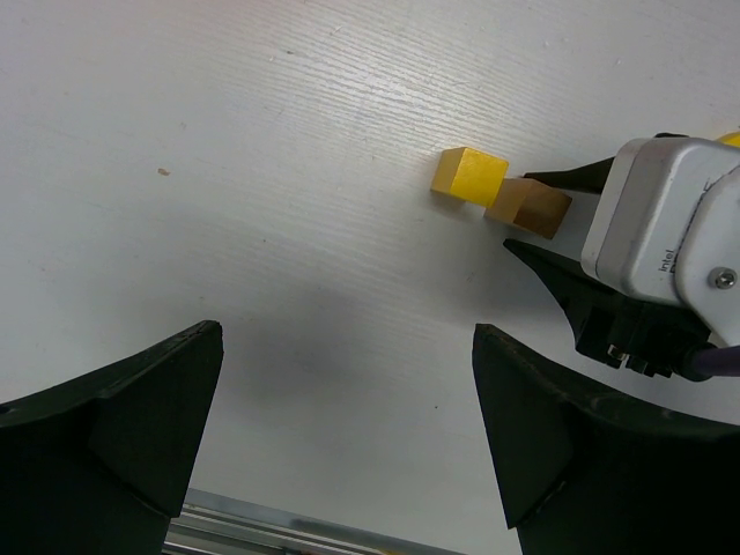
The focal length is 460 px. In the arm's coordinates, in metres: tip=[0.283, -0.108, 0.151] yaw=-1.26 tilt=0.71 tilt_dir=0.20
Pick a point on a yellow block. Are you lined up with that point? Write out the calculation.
Yellow block: pixel (471, 174)
Where the gripper would land if it went straight down: (333, 268)
Gap right in the picture ~ 0.067 m
Gap up in the picture ~ 0.055 m
Picture right, in the arm's axes = (cos(yaw), sin(yaw)) = (cos(-1.26), sin(-1.26)) = (0.306, -0.952)
Picture up, in the arm's axes = (-sin(yaw), cos(yaw)) = (0.952, 0.306)
Move = gap right * picture right + gap up * picture up = 0.067 * (0.306, -0.952) + 0.055 * (0.952, 0.306) = (0.073, -0.047) m
New position = tip + move = (0.283, -0.108) + (0.073, -0.047) = (0.356, -0.155) m
Length of the move = sqrt(0.073**2 + (-0.047)**2) = 0.087 m
Lined up (within 0.02 m)? 0.087 >= 0.02, so no
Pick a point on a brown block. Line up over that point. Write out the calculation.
Brown block: pixel (534, 205)
Where the gripper would land if it went straight down: (333, 268)
Gap right in the picture ~ 0.102 m
Gap up in the picture ~ 0.040 m
Picture right, in the arm's axes = (cos(yaw), sin(yaw)) = (cos(-1.26), sin(-1.26)) = (0.306, -0.952)
Picture up, in the arm's axes = (-sin(yaw), cos(yaw)) = (0.952, 0.306)
Move = gap right * picture right + gap up * picture up = 0.102 * (0.306, -0.952) + 0.040 * (0.952, 0.306) = (0.069, -0.085) m
New position = tip + move = (0.283, -0.108) + (0.069, -0.085) = (0.352, -0.193) m
Length of the move = sqrt(0.069**2 + (-0.085)**2) = 0.109 m
Already lined up (within 0.02 m)? 0.109 >= 0.02, so no
